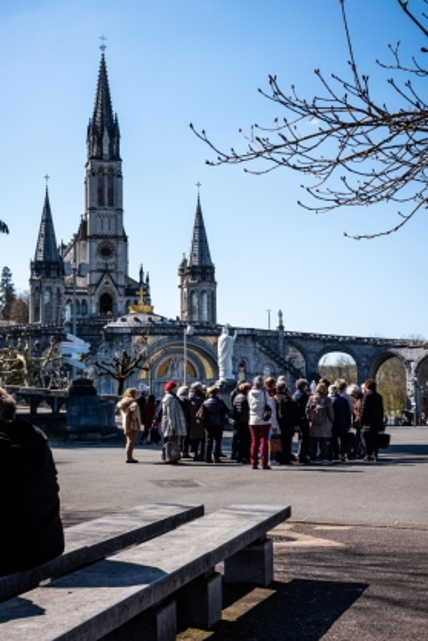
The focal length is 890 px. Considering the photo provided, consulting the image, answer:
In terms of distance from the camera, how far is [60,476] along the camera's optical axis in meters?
12.7

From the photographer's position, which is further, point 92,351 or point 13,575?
point 92,351

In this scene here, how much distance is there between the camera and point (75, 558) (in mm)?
4510

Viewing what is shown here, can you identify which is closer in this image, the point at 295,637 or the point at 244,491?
the point at 295,637

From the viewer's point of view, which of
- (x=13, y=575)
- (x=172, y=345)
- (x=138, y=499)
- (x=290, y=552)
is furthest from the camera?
(x=172, y=345)

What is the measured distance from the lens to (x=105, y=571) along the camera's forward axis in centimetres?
414

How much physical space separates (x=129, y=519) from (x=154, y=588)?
1951mm

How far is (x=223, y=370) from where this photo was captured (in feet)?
109

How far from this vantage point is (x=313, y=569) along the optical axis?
630 centimetres

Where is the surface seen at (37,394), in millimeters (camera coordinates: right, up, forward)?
(-4863, -2054, 24463)

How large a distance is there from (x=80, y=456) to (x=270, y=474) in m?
4.79

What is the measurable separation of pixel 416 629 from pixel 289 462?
11477 millimetres

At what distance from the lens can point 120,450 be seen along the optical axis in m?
19.1

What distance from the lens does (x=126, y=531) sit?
523 cm

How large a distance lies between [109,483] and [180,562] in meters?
7.59

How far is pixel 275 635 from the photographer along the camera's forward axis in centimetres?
465

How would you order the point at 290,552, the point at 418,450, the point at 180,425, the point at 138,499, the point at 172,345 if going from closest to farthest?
the point at 290,552
the point at 138,499
the point at 180,425
the point at 418,450
the point at 172,345

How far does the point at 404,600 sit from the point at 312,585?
0.70 m

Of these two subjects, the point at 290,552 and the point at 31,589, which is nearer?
the point at 31,589

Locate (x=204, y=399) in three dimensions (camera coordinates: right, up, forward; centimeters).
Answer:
(-19, -160, 1804)

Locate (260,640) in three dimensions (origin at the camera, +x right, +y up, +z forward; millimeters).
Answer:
(235, -1639, 4575)

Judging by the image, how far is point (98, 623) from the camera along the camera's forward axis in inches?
129

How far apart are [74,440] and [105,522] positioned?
16307mm
